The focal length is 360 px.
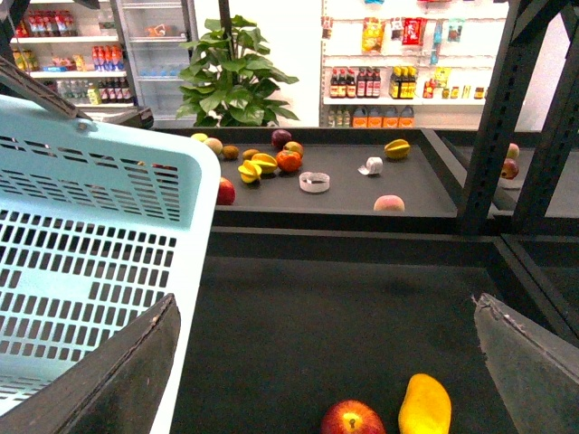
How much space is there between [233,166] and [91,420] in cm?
131.9

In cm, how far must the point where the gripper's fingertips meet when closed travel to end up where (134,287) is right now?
39.0

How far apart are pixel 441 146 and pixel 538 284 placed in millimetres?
741

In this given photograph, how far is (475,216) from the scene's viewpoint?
2.605 ft

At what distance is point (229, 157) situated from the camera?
4.654 ft

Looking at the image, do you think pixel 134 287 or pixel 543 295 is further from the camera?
pixel 543 295

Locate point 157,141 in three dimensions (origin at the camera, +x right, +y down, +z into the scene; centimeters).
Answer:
(-11.3, -6.9, 30.8)

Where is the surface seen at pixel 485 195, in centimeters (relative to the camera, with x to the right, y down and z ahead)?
(41.8, -5.5, 76.5)

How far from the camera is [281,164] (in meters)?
1.284

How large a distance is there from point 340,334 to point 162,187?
0.427 meters

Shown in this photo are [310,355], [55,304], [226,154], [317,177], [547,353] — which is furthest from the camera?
[226,154]

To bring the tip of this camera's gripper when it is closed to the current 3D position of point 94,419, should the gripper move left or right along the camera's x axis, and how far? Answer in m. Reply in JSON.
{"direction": "left", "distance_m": 0.044}

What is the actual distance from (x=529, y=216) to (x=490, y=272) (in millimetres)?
167

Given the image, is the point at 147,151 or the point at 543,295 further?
the point at 543,295

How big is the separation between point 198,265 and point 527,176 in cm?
79.5

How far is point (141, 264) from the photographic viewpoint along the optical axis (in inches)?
17.12

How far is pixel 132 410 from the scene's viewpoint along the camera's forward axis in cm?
7.7

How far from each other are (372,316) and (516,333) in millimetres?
627

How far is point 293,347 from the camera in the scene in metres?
0.623

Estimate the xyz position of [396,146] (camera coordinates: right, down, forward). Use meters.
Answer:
(0.408, -0.288, 1.373)

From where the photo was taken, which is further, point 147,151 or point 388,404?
point 388,404

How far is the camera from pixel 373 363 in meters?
0.591

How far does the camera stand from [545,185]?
75.9cm

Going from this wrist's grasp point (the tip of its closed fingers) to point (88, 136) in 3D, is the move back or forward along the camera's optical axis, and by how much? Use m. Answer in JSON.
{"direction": "forward", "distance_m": 0.202}

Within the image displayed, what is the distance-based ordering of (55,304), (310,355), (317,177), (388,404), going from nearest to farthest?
(55,304)
(388,404)
(310,355)
(317,177)

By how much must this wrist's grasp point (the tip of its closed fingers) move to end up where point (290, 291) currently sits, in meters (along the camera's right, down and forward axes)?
(-0.006, 0.122, 0.643)

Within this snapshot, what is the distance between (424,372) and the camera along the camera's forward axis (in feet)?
1.879
